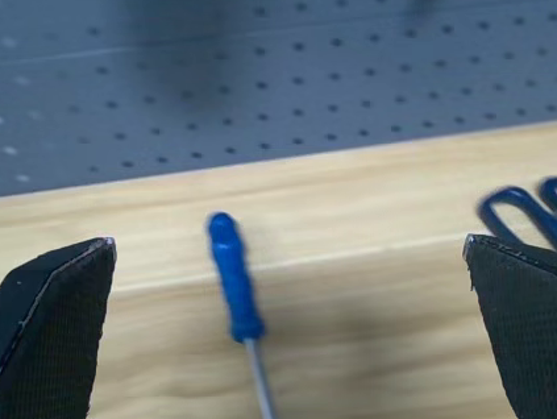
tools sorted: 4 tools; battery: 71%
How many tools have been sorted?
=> 4 tools
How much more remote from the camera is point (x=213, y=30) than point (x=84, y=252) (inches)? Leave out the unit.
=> 9
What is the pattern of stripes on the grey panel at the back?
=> The grey panel isn't striped; it has rows of small holes.
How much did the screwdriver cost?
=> I can't tell from the photo.
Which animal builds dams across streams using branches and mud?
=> The beaver
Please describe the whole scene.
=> A tool with a blue handle and a thin metal shaft lies on a light wooden surface, with part of another blue-handled item at the right edge. Behind the surface is a grey panel with rows of small holes. Two dark gripper fingers come in from the left and right sides, and the picture is a little blurry.
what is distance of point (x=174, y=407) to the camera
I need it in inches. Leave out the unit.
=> 9
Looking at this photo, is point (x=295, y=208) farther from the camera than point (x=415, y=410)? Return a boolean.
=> True
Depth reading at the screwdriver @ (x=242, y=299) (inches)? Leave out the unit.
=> 11
